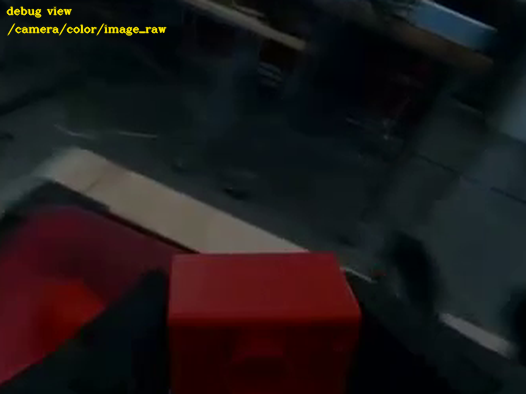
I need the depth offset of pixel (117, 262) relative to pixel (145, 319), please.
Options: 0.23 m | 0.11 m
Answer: 0.23 m
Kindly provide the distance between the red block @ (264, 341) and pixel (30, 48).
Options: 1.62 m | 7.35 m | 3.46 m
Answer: 3.46 m
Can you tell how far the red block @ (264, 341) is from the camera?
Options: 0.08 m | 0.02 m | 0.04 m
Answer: 0.08 m
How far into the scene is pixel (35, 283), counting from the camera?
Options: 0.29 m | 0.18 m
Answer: 0.29 m
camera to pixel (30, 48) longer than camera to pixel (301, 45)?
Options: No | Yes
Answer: Yes
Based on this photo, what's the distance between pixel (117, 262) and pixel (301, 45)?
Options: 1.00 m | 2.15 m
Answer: 2.15 m
